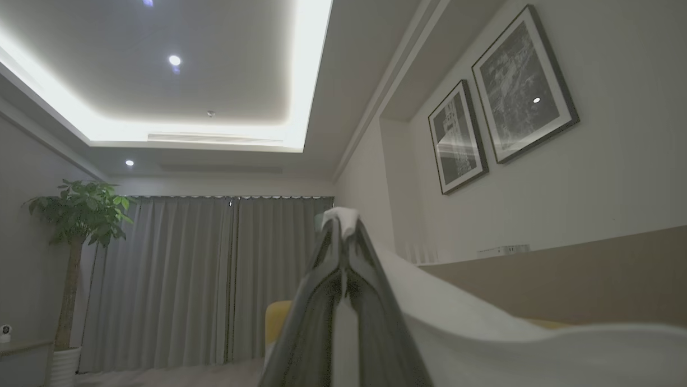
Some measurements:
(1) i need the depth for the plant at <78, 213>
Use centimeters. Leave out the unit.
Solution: 246.4
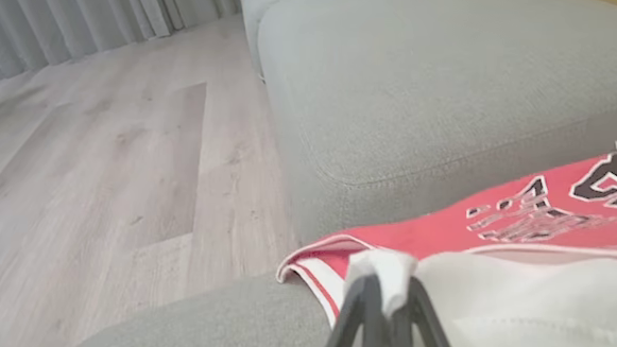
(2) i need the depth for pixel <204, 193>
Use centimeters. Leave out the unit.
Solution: 138.0
